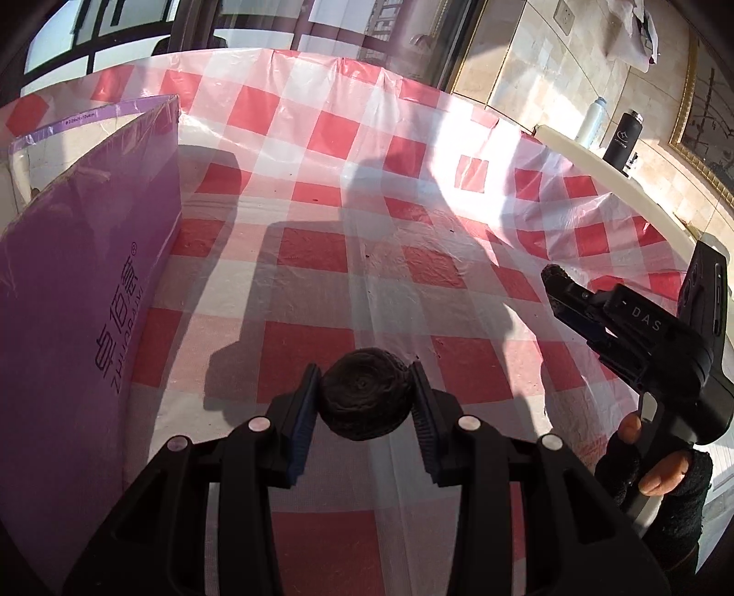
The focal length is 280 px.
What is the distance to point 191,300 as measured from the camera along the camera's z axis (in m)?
0.162

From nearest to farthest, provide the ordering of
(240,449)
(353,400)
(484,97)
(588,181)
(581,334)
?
1. (240,449)
2. (353,400)
3. (581,334)
4. (588,181)
5. (484,97)

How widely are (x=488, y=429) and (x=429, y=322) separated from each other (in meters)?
0.138

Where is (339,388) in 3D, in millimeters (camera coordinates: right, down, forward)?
(-10, 32, 102)

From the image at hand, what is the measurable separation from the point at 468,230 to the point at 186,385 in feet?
1.157

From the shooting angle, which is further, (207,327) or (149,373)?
(207,327)

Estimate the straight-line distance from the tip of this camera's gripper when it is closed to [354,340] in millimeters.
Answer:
49

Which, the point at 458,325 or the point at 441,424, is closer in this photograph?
the point at 441,424

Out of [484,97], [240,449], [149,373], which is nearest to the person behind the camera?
[240,449]

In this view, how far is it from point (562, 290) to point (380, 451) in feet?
0.542

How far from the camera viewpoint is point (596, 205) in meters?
0.330

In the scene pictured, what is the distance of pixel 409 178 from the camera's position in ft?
1.237

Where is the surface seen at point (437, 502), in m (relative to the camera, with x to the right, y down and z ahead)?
(0.037, 0.103, 0.116)

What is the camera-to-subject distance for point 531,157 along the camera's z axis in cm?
37.0

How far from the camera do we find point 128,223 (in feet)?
0.313

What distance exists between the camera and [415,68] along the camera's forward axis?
48.5cm

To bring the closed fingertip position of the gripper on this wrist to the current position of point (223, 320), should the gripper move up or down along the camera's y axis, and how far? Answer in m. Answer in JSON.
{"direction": "up", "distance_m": 0.023}

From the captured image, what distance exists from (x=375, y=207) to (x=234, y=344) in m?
0.231

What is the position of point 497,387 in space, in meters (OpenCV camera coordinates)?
(0.093, 0.061, 0.180)

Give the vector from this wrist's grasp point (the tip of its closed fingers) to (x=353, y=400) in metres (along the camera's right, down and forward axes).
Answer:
(-0.004, 0.001, -0.033)

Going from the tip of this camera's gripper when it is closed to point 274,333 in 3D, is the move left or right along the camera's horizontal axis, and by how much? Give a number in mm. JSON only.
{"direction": "left", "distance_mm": 56}

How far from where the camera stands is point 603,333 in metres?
0.168

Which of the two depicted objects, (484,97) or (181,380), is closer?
(181,380)

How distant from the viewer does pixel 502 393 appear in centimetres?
17.7

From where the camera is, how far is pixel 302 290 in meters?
0.196

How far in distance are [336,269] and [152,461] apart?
7.36 inches

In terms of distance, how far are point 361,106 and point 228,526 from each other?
0.390 metres
